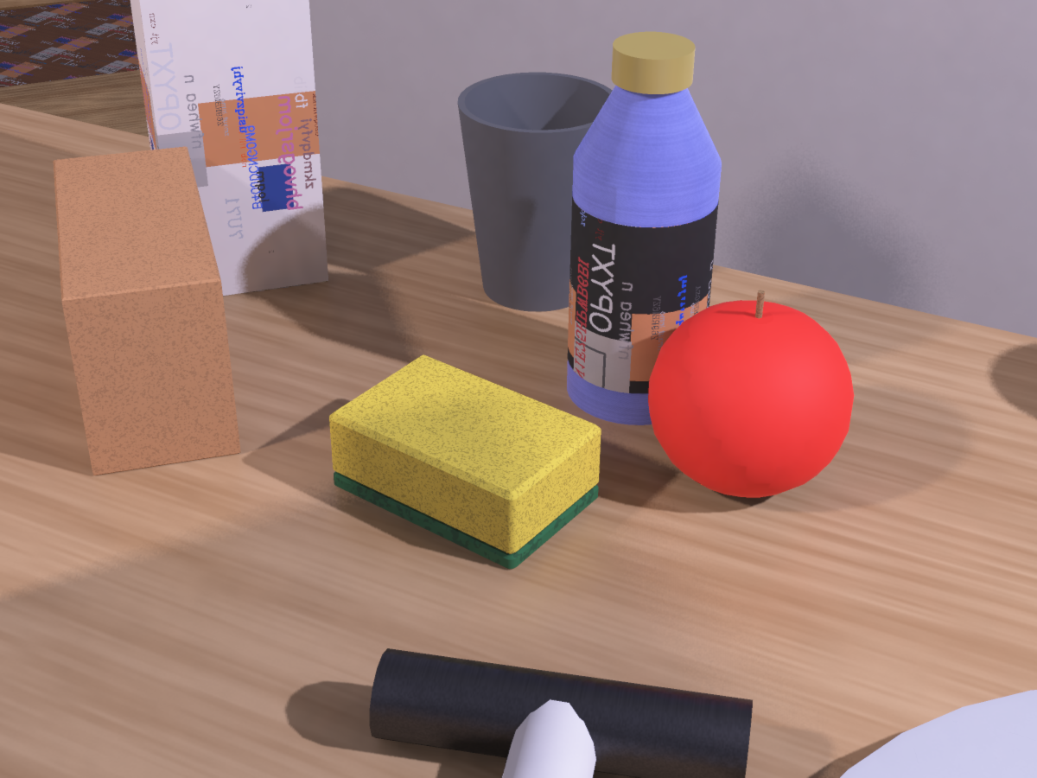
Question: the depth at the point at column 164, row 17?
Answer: roughly 60.6 centimetres

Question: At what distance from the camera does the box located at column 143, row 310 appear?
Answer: roughly 53.1 centimetres

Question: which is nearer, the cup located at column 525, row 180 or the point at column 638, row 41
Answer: the point at column 638, row 41

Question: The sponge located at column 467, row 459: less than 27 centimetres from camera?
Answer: no

